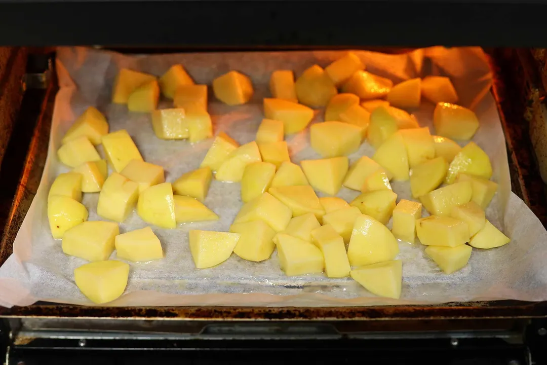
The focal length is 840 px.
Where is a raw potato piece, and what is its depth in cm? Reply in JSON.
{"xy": [90, 240], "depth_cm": 62.1}
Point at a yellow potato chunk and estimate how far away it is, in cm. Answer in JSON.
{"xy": [266, 212], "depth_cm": 63.9}
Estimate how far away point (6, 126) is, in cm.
67.2
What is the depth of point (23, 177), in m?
0.655
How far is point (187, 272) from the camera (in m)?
0.618
